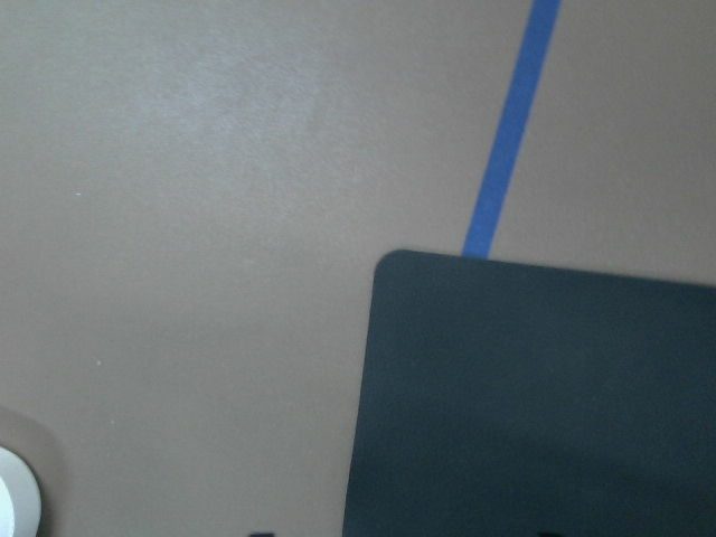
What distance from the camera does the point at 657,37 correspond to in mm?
194

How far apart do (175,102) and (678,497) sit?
0.263m

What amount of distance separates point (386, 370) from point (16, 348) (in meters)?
0.185

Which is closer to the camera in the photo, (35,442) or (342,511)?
(342,511)

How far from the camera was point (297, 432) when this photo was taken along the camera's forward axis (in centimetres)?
22.2

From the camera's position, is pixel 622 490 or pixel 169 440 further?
pixel 169 440

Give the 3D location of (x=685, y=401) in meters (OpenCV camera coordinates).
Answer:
(0.121, 0.050, 0.190)

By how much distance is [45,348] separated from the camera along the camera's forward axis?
0.250 metres

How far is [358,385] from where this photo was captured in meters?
0.217

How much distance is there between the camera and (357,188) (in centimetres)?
21.9

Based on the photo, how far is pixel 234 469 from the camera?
0.229 metres

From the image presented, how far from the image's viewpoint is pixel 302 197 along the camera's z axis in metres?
0.223

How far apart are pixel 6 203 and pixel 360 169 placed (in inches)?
7.13

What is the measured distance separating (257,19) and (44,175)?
0.128 metres

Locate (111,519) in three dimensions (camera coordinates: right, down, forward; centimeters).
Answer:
(-11.6, 11.9, 24.2)

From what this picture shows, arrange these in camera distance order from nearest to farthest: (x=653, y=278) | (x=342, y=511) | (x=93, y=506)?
(x=653, y=278) < (x=342, y=511) < (x=93, y=506)

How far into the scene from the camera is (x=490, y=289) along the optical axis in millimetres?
206

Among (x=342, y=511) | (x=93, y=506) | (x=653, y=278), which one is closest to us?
(x=653, y=278)

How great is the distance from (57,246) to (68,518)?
131 mm

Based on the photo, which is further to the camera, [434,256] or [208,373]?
[208,373]

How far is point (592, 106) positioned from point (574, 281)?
0.068m

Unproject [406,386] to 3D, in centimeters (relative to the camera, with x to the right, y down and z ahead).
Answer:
(2.0, 4.9, 21.2)

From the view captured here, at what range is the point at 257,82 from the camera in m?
0.230
